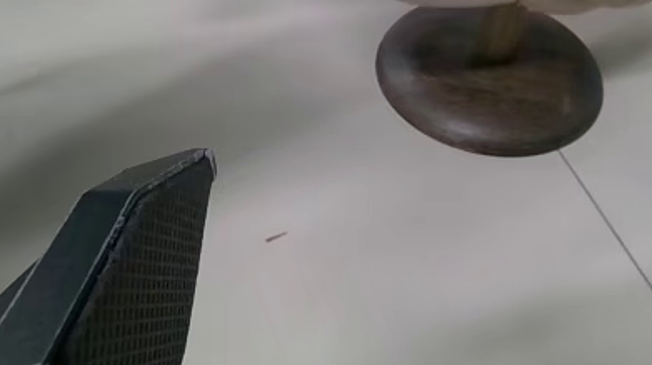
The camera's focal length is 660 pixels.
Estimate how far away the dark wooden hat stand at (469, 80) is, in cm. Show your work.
Real size ~ 14.8 cm
Opposite edges: (379, 80), (601, 80)
Apparent size = 601 - 379 = 222 px
Distance from the camera = focal length * real size / apparent size = 660 * 14.8 / 222 = 44.0 cm
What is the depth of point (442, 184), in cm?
38.3
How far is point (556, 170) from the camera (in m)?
0.394
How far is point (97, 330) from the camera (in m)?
0.063
